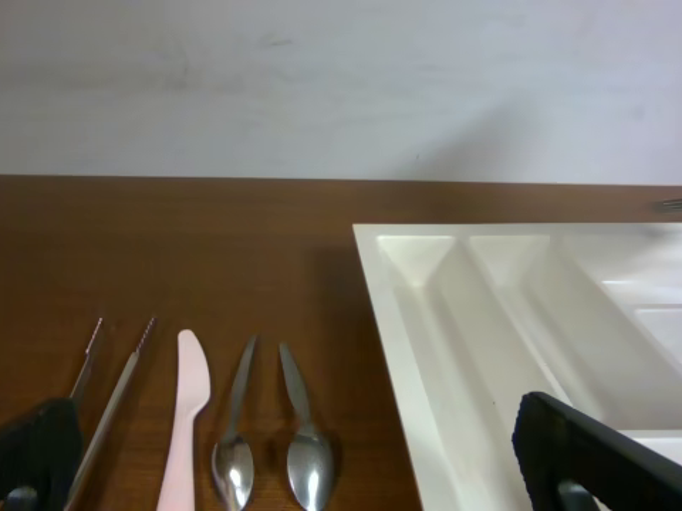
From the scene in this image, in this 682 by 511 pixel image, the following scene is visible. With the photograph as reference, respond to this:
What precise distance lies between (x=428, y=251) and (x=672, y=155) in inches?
17.50

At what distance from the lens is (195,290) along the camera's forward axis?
40.0 centimetres

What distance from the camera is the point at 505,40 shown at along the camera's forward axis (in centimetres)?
55.0

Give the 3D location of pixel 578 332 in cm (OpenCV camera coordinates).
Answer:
(18.3, 6.0, 37.2)

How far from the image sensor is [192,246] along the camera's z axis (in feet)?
1.516

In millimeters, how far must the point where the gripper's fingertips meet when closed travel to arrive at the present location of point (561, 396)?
227

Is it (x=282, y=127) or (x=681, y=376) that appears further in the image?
(x=282, y=127)

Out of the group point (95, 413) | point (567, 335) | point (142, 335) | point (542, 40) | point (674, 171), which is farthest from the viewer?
point (674, 171)

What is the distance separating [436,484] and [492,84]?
19.69 inches

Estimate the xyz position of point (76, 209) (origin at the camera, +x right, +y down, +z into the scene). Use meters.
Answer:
(-0.310, -0.054, 0.513)

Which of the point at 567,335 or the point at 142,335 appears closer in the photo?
the point at 142,335

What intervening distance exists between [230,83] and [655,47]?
50.0cm

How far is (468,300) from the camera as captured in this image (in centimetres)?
37.8

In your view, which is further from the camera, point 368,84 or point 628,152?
point 628,152

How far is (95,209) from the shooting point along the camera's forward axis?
51.5 centimetres

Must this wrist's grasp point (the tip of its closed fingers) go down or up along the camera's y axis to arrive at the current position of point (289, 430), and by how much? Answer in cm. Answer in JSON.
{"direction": "down", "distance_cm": 7.5}

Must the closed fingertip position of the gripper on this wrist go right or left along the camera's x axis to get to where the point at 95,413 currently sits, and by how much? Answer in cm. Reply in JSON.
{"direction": "left", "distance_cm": 14.8}

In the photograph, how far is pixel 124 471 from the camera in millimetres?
252

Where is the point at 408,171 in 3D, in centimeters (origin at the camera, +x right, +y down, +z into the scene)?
(8.9, -11.3, 62.8)

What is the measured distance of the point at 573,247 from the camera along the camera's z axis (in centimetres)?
41.5

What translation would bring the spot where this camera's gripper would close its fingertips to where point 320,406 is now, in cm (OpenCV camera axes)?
(-0.5, 6.6, 20.9)

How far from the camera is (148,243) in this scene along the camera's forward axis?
0.460 metres

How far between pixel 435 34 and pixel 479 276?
1.053 ft

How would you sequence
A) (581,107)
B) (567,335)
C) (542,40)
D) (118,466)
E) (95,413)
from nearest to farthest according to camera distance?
(118,466) → (95,413) → (567,335) → (542,40) → (581,107)

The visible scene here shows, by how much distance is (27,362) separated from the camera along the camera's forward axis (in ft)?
1.027

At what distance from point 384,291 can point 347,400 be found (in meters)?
0.081

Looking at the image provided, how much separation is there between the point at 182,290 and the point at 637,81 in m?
0.583
